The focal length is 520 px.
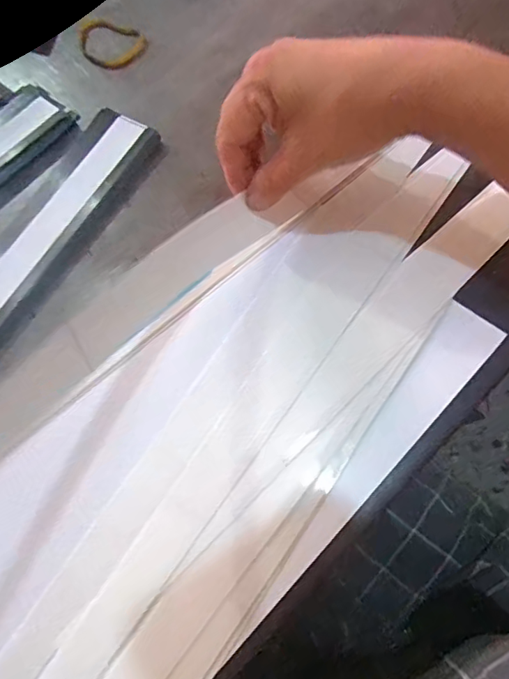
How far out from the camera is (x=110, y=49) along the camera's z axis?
15.75 inches

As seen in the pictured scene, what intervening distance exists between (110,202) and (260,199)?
0.106 m

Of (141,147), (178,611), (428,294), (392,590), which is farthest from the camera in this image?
(392,590)

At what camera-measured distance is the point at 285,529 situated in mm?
268

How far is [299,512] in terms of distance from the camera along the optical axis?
0.891 ft

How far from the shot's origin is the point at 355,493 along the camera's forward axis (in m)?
0.274

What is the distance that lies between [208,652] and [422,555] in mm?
213

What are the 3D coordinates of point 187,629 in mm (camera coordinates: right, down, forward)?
(-33, 141, 252)

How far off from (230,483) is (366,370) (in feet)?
0.327

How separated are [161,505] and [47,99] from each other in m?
0.292

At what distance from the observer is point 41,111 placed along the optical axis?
0.369m

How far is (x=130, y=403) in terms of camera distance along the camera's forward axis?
28.8 centimetres

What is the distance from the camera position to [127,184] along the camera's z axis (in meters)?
0.349

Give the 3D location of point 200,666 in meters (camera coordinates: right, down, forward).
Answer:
(-0.026, 0.155, 0.246)

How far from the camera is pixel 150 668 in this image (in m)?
0.248

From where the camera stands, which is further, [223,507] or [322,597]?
[322,597]

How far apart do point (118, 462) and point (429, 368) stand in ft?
0.591

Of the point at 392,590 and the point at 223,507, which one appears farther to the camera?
the point at 392,590

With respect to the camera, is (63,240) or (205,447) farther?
(63,240)

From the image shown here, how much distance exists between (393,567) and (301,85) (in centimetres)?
34.5

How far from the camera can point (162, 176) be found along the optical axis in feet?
1.155

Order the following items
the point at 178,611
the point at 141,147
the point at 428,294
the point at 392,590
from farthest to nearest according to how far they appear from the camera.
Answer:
the point at 392,590 > the point at 141,147 > the point at 428,294 > the point at 178,611

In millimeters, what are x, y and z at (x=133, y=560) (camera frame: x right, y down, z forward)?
(-63, 114, 268)
